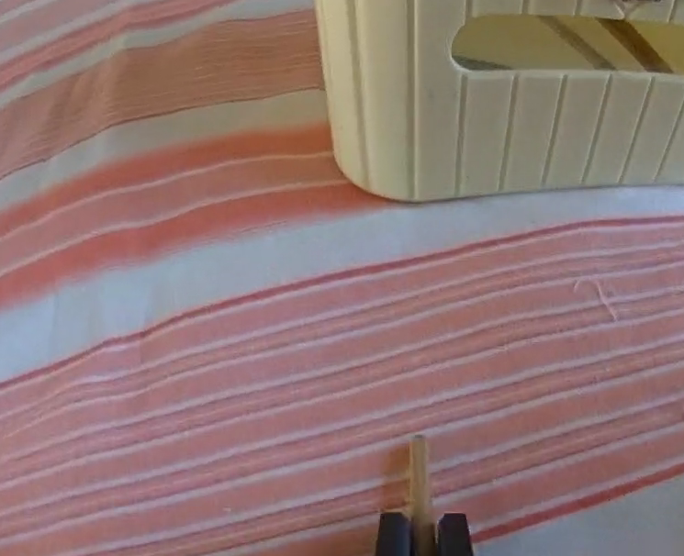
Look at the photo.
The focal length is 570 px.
farther of point (566,354) and the striped tablecloth near (147,294):
striped tablecloth near (147,294)
the cream ribbed holder near (560,83) depth (from camera) (inches):
6
dist the striped tablecloth near (147,294) to the cream ribbed holder near (560,83) (inches):
5
